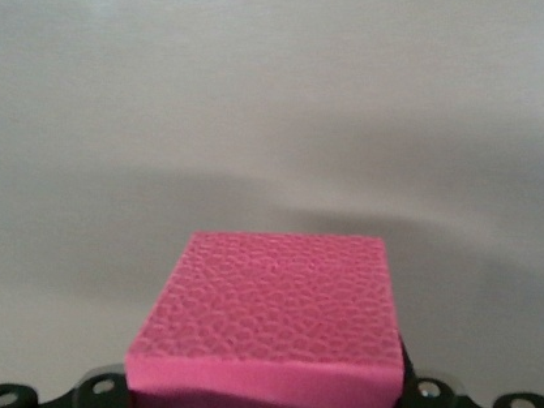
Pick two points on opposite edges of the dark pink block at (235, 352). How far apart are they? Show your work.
True size ≈ 6.0 cm
Endpoints: (128, 352), (399, 352)
Size in pixels = 399 − 128 = 271 px
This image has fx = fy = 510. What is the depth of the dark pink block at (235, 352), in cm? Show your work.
Depth = focal length × true size / size in pixels = 510 × 6.0 / 271 = 11.3 cm
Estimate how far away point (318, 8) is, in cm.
21.8
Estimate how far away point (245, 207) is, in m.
0.240
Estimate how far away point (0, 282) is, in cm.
25.5
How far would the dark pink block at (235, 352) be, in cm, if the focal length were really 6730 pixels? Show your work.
Depth = focal length × true size / size in pixels = 6730 × 6.0 / 271 = 149.0 cm
